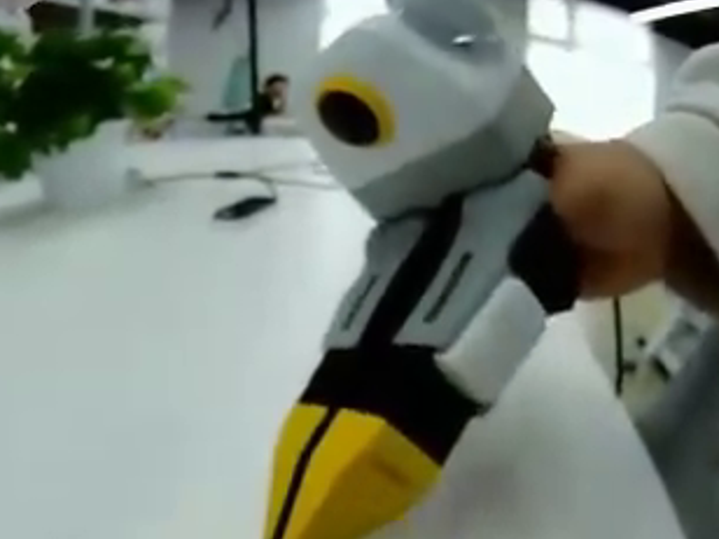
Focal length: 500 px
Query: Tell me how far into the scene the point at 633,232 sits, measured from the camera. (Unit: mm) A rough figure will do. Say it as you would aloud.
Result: one hundred sixty-nine millimetres
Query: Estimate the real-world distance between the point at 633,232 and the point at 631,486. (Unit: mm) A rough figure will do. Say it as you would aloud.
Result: one hundred seventeen millimetres
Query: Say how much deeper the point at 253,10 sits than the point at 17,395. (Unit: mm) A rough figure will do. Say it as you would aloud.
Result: one thousand seven hundred forty-seven millimetres
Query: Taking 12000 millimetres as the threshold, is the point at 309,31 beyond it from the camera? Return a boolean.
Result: false
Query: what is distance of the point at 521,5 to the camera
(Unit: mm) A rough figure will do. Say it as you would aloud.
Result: four thousand six hundred forty-one millimetres
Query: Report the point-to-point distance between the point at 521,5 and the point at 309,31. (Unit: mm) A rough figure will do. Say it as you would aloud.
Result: two thousand two hundred eighty-two millimetres
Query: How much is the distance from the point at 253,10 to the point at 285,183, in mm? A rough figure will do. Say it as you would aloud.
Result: one thousand five hundred sixty-five millimetres
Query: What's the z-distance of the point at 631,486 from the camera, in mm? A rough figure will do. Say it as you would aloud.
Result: one hundred ninety-four millimetres
